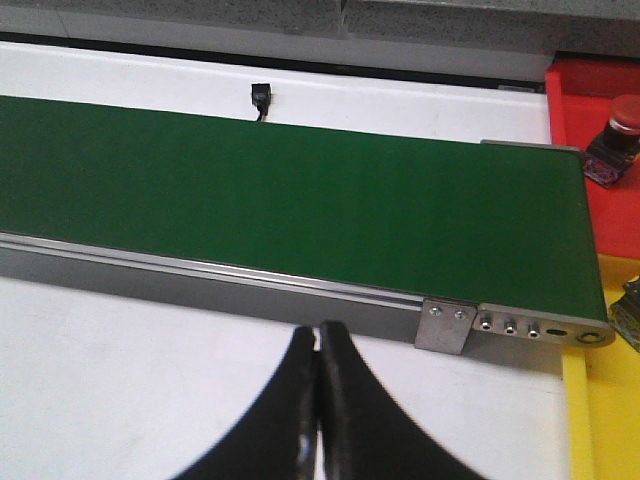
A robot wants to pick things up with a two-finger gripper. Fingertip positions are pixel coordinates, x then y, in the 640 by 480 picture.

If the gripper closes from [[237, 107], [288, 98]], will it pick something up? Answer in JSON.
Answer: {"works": false, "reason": "blocked"}

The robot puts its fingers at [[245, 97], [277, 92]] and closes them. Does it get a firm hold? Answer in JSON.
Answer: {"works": true}

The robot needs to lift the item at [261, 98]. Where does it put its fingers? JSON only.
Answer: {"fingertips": [[252, 113], [271, 85]]}

